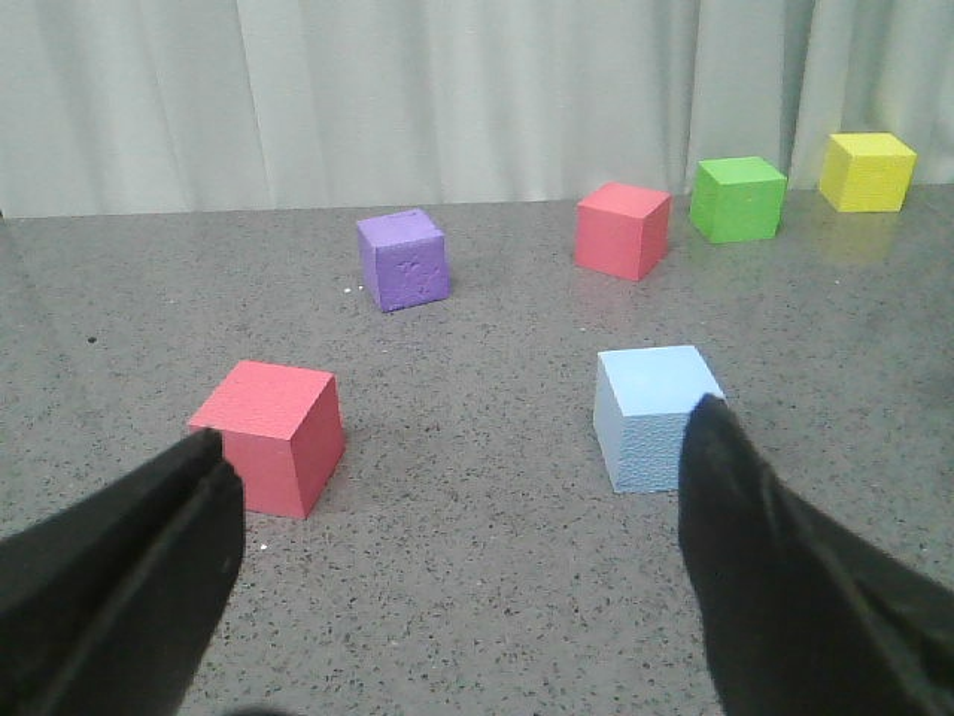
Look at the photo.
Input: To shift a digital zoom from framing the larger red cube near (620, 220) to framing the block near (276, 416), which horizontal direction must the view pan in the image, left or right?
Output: left
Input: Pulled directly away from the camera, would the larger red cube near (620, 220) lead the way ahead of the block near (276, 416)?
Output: yes
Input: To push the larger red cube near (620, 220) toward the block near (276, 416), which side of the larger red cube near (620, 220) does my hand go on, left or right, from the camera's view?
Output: right
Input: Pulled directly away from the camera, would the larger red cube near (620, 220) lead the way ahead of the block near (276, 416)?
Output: yes
